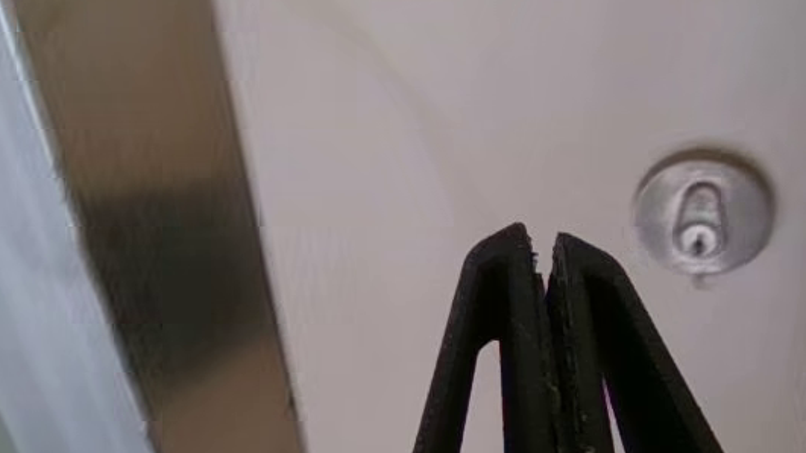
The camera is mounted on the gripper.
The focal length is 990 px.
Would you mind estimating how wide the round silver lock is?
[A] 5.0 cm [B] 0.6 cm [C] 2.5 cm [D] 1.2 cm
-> A
